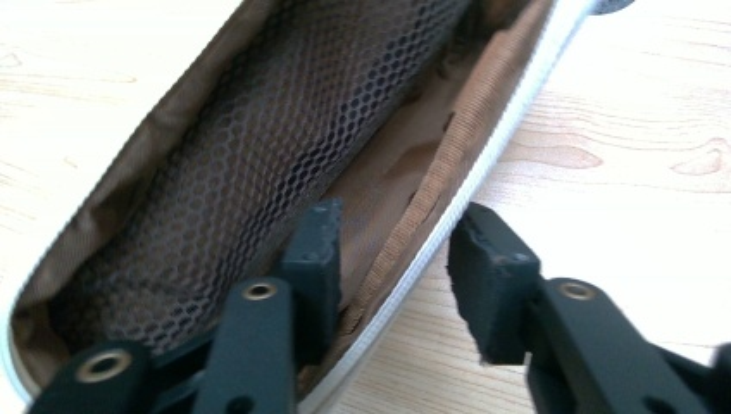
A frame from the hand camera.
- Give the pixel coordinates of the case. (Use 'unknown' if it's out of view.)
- column 285, row 111
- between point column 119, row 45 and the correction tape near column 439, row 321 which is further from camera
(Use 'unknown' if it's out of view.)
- unknown
